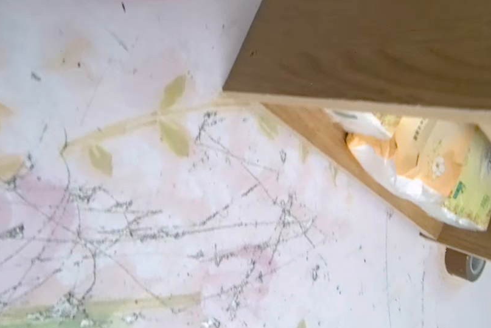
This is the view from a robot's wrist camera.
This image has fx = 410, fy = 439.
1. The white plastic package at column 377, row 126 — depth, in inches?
11.2 inches
